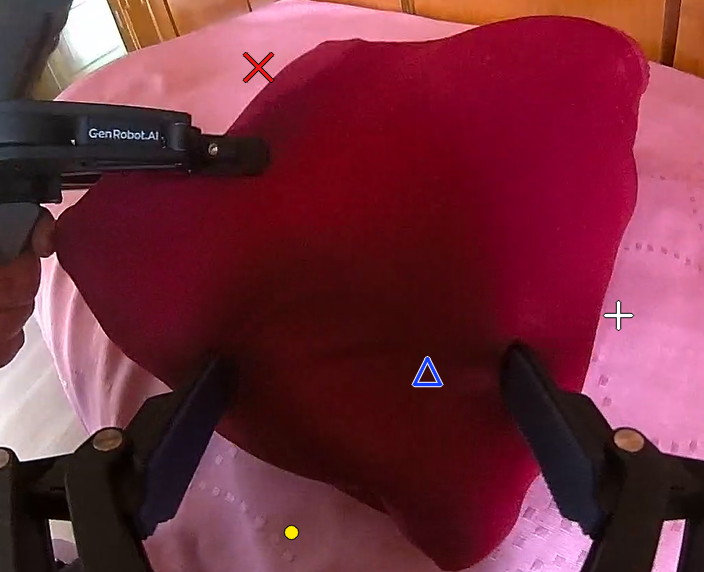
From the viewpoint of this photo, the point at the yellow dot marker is 158 mm away.
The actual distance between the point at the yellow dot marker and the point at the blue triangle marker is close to 95 mm.
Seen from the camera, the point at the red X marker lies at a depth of 478 mm.
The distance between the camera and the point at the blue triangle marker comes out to 131 mm.
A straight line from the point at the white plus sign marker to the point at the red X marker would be 482 mm long.
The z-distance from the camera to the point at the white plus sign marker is 176 mm.
